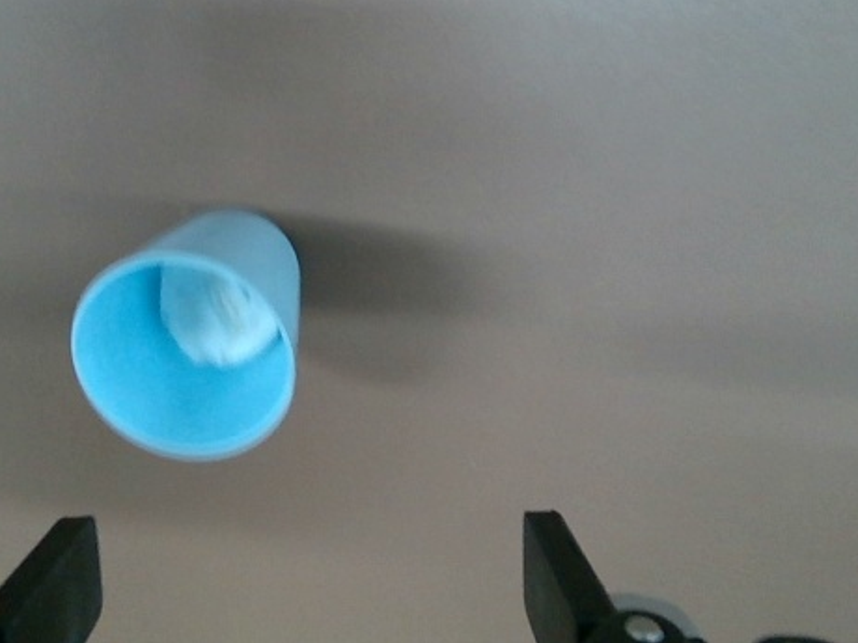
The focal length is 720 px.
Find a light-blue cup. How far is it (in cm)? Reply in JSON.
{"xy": [183, 332], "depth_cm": 32.7}
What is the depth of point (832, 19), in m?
0.27
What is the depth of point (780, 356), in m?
0.32
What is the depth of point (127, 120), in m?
0.31
